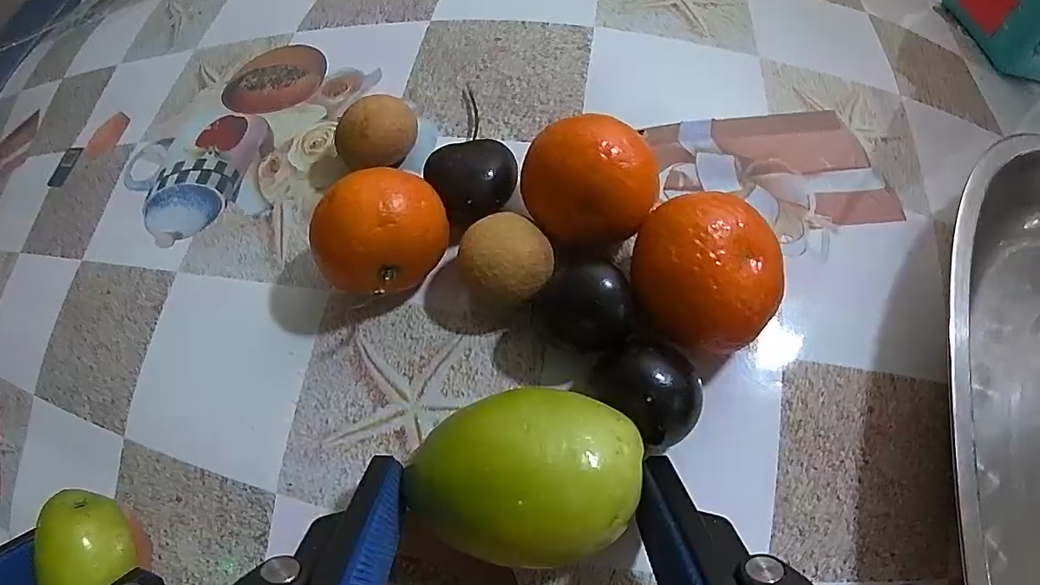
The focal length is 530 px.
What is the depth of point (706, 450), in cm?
13.0
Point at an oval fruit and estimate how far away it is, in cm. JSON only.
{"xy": [534, 473], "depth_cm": 9.7}
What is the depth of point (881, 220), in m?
0.148
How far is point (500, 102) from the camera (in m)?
0.175
